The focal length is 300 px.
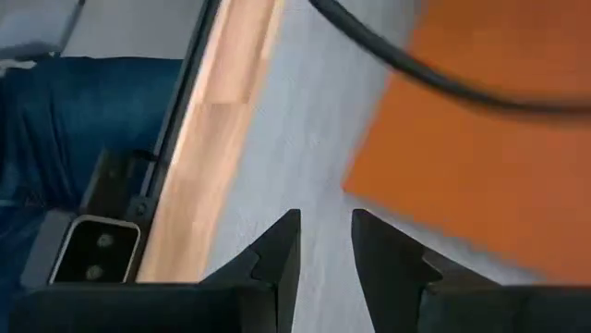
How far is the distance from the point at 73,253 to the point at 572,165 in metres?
0.25

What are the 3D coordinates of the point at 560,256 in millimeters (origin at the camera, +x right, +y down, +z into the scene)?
(114, 38, 127)

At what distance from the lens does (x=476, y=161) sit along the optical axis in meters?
0.15

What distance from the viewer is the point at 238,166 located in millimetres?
196

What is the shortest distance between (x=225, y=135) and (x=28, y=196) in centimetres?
43.0

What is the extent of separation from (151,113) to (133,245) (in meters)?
0.33

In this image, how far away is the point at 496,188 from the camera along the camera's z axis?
143 mm

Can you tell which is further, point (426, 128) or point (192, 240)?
point (192, 240)

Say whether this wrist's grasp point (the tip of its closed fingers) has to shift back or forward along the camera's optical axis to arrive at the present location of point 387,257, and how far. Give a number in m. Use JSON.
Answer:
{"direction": "back", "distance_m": 0.036}

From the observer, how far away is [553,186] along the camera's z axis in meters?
0.14

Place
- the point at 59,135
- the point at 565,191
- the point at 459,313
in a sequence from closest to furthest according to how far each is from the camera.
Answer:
1. the point at 459,313
2. the point at 565,191
3. the point at 59,135

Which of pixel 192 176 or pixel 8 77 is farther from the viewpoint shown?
pixel 8 77

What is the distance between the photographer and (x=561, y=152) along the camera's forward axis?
139 millimetres

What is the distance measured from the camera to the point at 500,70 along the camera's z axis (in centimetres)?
15.8

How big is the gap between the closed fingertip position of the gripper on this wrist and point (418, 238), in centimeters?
6.6

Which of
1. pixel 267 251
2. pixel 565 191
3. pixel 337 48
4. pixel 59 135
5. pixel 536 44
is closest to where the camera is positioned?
pixel 267 251

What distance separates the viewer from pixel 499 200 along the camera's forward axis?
14.1cm

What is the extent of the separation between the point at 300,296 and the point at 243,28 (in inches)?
7.77

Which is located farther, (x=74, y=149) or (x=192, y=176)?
(x=74, y=149)

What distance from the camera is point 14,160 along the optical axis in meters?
0.44

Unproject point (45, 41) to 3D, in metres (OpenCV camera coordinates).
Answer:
(-0.407, -0.205, 0.480)

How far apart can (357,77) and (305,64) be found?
3.9cm

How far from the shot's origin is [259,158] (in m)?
0.19

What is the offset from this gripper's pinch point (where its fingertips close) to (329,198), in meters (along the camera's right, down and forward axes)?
(0.008, -0.001, 0.061)

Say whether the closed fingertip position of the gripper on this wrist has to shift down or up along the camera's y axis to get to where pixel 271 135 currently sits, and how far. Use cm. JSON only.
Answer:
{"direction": "up", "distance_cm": 4.0}

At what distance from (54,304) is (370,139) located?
0.16 metres

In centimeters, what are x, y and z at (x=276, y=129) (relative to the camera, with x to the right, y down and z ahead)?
(-1.3, -2.5, 19.5)
